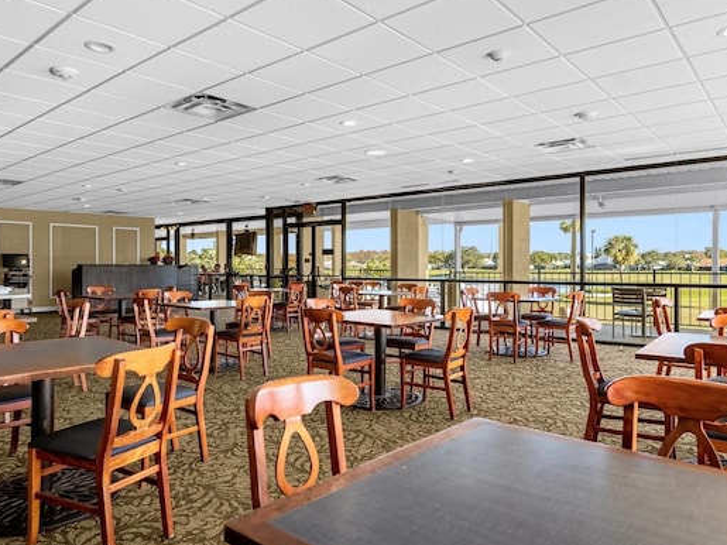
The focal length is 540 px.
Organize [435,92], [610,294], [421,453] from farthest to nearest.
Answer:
[610,294] > [435,92] > [421,453]

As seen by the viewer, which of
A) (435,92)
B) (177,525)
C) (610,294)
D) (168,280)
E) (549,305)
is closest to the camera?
(177,525)

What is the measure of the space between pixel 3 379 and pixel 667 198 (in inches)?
514

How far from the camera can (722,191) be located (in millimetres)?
10986

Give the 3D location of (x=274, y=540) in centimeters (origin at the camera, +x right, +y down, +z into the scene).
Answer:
(-17, 50, 100)

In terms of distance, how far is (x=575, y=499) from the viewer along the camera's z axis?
119 cm

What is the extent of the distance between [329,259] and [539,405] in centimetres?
992

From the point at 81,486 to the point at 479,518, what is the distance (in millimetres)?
2762

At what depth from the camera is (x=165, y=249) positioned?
74.1 ft

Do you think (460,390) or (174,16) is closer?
(174,16)

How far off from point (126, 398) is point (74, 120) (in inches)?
159

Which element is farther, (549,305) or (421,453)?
(549,305)

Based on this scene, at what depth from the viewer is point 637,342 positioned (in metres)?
8.44

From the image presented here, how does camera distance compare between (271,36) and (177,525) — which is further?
(271,36)

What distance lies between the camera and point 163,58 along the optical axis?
413 cm

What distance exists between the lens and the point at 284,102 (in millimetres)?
5286

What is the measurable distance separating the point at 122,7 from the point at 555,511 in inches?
141

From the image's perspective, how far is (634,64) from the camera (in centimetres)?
443

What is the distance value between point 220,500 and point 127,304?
39.5ft

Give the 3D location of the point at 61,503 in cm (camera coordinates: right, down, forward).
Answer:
(-134, 102, 231)

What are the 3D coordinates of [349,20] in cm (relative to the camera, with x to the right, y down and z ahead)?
(-10, -166, 357)

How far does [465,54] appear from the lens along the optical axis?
417 centimetres

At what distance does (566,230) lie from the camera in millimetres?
13351
